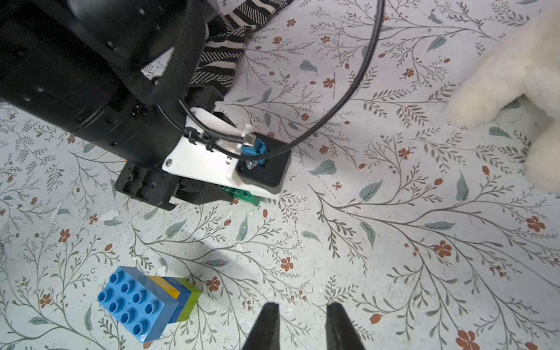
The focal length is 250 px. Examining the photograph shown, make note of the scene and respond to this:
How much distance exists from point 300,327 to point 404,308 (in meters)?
0.105

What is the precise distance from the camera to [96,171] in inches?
16.30

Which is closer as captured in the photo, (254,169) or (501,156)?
(254,169)

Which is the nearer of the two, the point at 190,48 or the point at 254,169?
the point at 190,48

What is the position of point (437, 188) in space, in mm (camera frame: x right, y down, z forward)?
(176, 15, 260)

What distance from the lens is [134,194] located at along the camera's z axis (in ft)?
0.724

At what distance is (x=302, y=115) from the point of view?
0.347 metres

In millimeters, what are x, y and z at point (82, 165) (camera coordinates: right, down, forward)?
(-314, -14, 428)

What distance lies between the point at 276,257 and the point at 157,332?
0.410 feet

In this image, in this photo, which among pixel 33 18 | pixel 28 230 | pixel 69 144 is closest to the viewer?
pixel 33 18

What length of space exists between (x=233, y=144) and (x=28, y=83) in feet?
0.365

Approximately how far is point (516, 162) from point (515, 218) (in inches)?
2.33

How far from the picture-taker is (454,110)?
0.878ft

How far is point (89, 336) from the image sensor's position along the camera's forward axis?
314 millimetres

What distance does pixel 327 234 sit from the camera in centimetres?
27.8

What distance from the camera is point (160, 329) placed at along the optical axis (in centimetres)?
22.6

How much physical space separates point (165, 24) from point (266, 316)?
0.141m

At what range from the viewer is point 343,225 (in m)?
0.276

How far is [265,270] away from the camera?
28.3 centimetres

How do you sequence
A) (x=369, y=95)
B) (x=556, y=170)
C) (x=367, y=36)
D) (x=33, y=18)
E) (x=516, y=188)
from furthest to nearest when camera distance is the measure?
(x=367, y=36) > (x=369, y=95) > (x=516, y=188) > (x=556, y=170) > (x=33, y=18)

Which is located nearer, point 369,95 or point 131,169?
point 131,169

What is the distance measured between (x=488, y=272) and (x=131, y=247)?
41.5 centimetres

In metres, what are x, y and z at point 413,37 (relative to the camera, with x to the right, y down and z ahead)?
(0.195, -0.186, 0.344)
